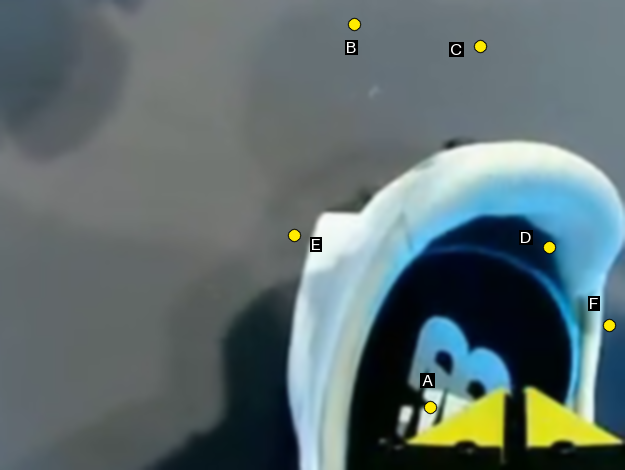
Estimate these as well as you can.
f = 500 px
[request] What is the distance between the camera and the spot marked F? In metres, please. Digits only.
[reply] 0.204
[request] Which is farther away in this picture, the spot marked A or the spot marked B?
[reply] spot marked B
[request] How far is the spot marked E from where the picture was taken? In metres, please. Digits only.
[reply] 0.205
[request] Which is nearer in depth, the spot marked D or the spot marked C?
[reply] spot marked D
